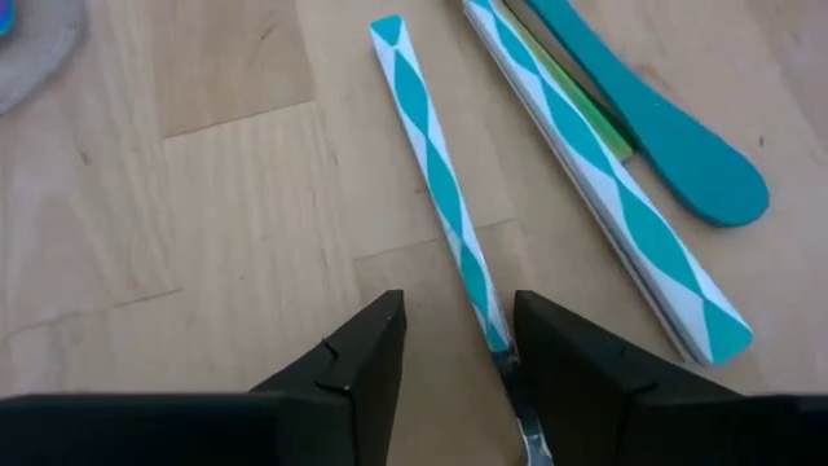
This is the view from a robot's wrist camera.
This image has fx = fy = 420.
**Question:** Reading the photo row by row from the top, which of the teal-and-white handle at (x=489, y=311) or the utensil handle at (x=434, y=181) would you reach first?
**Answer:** the utensil handle

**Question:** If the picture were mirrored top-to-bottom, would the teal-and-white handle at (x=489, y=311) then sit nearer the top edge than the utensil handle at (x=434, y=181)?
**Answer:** yes

